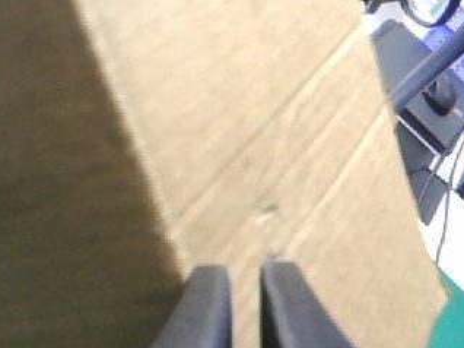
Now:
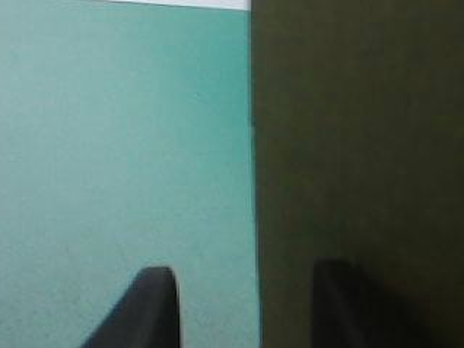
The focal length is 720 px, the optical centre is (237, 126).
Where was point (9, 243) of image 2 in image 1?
out of view
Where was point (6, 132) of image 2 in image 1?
out of view
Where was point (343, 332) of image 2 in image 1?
on the gripper
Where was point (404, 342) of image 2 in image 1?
on the gripper
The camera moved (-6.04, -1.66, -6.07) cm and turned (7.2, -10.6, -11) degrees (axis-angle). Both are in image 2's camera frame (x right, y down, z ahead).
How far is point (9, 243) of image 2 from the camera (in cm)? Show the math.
Same point in image 1: out of view, so can't triangulate
Depth ≈ 53.5 cm
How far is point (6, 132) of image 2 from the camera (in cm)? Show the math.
Same point in image 1: out of view, so can't triangulate
Depth ≈ 60.0 cm
